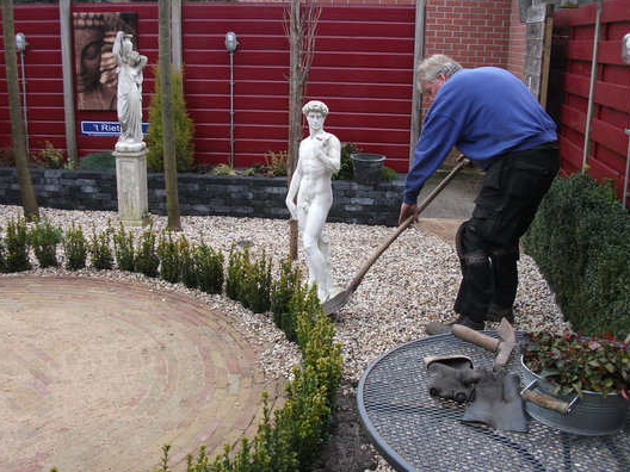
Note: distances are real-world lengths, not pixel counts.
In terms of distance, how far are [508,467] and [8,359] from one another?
13.4ft

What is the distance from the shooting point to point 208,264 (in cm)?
656

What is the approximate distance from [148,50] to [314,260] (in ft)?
19.7

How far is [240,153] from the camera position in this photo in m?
10.5

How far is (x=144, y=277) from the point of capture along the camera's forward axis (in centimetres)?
708

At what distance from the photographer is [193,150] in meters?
10.4

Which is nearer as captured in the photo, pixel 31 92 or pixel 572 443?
pixel 572 443

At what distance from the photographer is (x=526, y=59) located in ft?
28.6

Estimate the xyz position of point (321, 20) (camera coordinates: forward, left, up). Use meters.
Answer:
(10.01, -0.09, 3.06)

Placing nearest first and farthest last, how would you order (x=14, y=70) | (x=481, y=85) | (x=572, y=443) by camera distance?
(x=572, y=443), (x=481, y=85), (x=14, y=70)

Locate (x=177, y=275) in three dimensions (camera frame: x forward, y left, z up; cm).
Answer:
(691, 136, -40)

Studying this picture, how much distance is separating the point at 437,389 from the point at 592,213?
301cm

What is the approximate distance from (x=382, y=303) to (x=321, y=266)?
0.84 meters

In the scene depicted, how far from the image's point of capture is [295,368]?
4.09m

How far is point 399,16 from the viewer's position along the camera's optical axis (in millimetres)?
9934

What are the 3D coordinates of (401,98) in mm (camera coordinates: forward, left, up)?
(10124, -1238, 1976)

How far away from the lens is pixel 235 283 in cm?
637

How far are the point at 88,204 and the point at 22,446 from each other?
621 centimetres

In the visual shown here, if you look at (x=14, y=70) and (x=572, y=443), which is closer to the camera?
(x=572, y=443)

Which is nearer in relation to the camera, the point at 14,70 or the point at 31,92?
the point at 14,70

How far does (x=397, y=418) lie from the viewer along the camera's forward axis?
2.62m

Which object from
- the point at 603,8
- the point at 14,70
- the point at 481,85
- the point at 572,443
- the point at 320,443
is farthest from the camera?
the point at 14,70

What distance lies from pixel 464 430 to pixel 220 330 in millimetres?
3543
